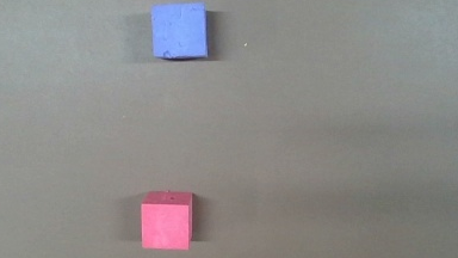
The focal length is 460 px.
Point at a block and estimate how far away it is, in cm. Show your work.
Pixel: (166, 210)
Opposite edges: (166, 191), (166, 249)
Size in the image = 249 − 191 = 58 px
Physical size ≈ 7.7 cm
Distance from the camera = focal length × physical size / size in the image = 460 × 7.7 / 58 = 61.1 cm
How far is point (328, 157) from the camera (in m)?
0.614
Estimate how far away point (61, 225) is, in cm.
65.2
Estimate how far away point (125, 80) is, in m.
0.607
